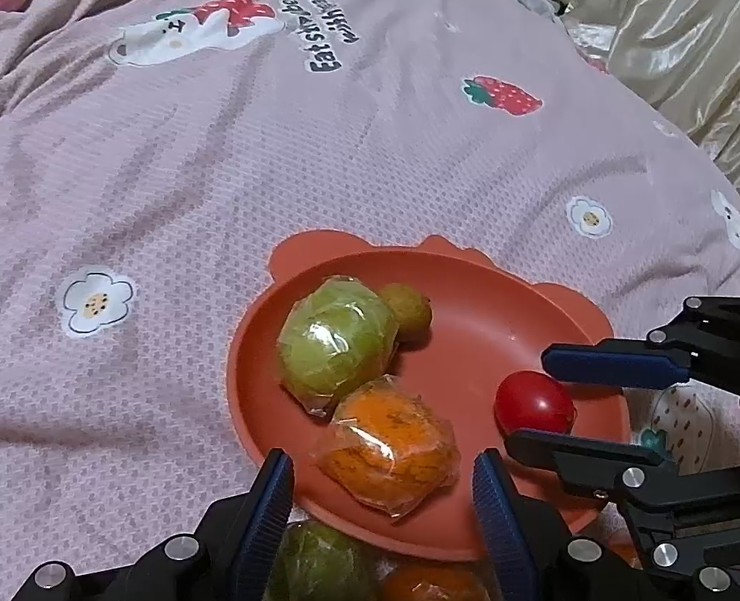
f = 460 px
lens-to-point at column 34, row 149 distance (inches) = 8.0
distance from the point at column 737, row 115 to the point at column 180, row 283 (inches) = 63.3
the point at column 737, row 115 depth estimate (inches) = 40.2
